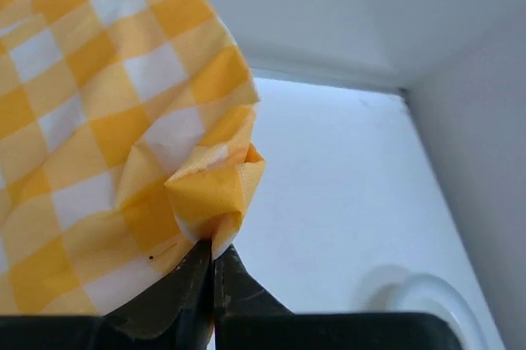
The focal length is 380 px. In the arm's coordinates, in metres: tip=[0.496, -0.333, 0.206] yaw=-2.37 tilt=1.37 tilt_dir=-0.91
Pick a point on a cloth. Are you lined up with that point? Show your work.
Cloth: pixel (88, 114)
Where the gripper would land if it went straight down: (113, 321)
Offset right in the image ≈ -0.055 m
Offset up in the image ≈ 0.083 m
Image right, in the arm's axes = (cos(yaw), sin(yaw)) = (cos(-2.37), sin(-2.37)) = (-0.717, -0.697)
Image up, in the arm's axes = (-sin(yaw), cos(yaw)) = (0.697, -0.717)
Move = offset right × image right + offset up × image up = -0.055 × (-0.717, -0.697) + 0.083 × (0.697, -0.717) = (0.097, -0.021) m
Target = tip + move = (0.496, -0.333) + (0.097, -0.021) = (0.593, -0.354) m
Length of the move = √(0.097² + (-0.021)²) = 0.099 m
Lined up (within 0.02 m)? 0.099 ≥ 0.02, so no
